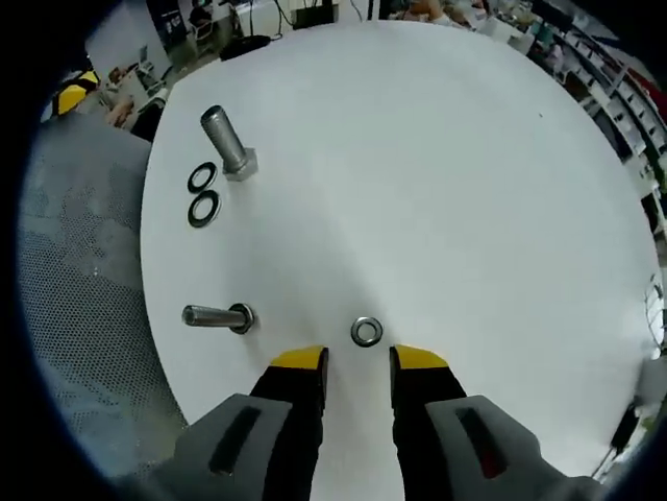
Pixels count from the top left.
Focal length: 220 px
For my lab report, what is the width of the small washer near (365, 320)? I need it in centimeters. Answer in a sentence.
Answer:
A gripper closing on the small washer near (365, 320) needs an opening of about 2.1 cm.
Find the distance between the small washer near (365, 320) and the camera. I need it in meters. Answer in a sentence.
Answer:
The small washer near (365, 320) has a depth from the camera of 0.136 m.
